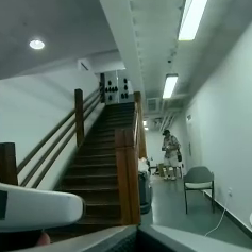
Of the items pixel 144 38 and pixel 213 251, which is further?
pixel 144 38

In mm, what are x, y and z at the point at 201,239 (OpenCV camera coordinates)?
(42, 63, 71)

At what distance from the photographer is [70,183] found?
2510mm

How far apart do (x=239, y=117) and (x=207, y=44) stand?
53.69 inches

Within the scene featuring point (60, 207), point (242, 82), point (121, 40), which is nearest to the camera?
point (60, 207)

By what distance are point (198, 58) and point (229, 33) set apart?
107.4 centimetres

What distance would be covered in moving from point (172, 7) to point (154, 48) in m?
0.854

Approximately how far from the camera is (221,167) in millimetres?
2247

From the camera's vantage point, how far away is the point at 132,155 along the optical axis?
1.362m

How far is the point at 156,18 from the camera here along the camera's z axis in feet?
5.946

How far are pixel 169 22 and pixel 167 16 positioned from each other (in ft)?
0.420

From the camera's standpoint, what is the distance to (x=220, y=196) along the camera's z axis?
2.253m

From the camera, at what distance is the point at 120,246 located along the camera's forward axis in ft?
0.255

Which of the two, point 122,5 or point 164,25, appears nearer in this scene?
point 122,5

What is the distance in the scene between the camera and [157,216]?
2.378 meters

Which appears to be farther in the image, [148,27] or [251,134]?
[148,27]

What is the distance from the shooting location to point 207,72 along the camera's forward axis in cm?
258.8

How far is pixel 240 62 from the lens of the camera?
149.9 centimetres

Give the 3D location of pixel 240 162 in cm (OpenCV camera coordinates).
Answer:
(140.8, 41.9, 166.4)

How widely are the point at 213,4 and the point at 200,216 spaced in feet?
9.624

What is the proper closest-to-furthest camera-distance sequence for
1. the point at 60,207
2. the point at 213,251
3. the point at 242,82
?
the point at 213,251 → the point at 60,207 → the point at 242,82

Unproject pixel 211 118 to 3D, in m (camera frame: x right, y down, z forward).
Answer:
(1.515, -0.157, 2.663)

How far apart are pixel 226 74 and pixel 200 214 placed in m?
2.176
